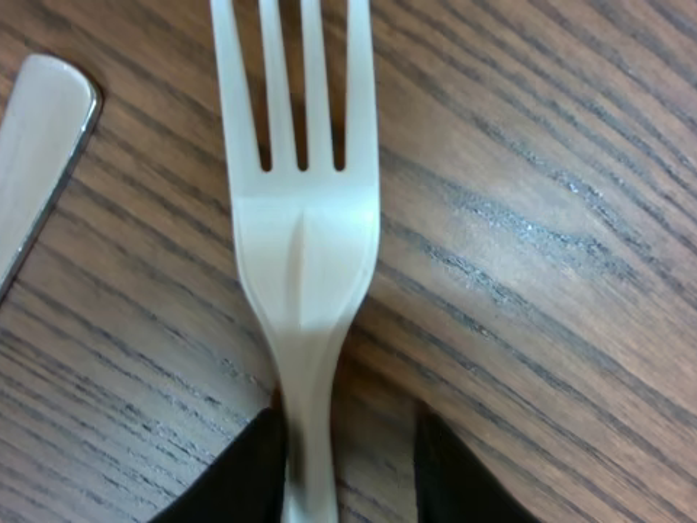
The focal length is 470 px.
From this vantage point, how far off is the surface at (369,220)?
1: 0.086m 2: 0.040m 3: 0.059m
1

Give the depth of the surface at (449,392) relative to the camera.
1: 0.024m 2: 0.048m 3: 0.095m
3

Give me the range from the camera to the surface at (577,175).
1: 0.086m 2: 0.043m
1

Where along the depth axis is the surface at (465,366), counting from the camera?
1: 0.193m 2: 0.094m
2

